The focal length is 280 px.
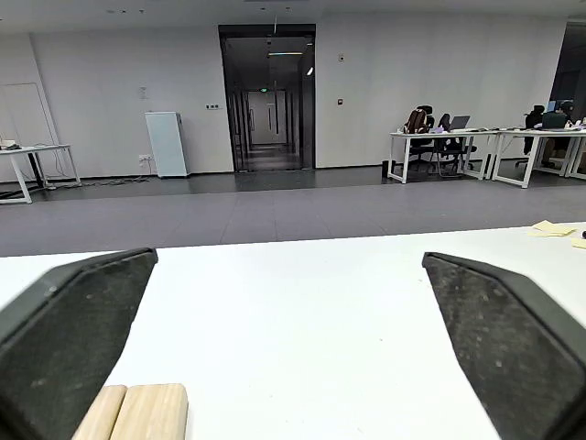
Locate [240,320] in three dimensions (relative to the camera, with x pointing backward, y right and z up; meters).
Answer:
(-0.275, -0.051, -0.082)

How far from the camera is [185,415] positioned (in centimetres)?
17.2

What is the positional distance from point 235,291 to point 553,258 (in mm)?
430

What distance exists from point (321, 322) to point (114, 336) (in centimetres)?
21.4

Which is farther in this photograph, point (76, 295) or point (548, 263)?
point (548, 263)

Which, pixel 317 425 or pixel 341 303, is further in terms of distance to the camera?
pixel 341 303

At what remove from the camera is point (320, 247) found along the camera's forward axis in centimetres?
43.3

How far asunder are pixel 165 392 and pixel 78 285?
14.8cm

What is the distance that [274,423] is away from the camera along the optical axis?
17.7cm

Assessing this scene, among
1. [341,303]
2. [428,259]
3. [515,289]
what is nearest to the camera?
[515,289]

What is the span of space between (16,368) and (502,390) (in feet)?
0.318

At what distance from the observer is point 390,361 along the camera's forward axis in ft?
0.726

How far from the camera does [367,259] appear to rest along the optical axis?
388 mm

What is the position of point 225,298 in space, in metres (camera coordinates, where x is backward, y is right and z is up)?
(-0.311, -0.074, -0.069)

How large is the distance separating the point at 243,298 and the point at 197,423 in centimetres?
14.3

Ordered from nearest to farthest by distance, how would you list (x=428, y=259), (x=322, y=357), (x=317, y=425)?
(x=428, y=259) < (x=317, y=425) < (x=322, y=357)

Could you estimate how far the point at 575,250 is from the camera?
398mm

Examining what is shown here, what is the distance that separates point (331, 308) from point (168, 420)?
0.565ft

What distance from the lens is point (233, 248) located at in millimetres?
433

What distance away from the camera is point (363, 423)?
175 mm

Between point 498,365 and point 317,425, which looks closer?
point 498,365

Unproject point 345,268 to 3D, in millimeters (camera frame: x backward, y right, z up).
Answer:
(-366, 71, -41)

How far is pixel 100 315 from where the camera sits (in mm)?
70
